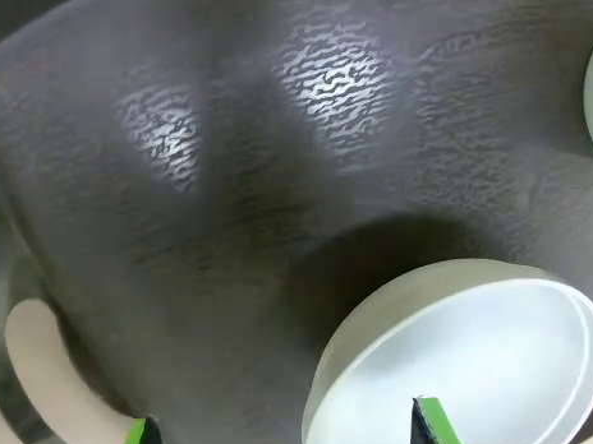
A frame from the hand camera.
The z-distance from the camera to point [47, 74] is 0.133 m.
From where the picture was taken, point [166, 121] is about 0.144 m away.
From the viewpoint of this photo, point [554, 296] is 0.136 m away.
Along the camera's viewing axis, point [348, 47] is 0.143 m out.
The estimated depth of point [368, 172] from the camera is 0.159 m.
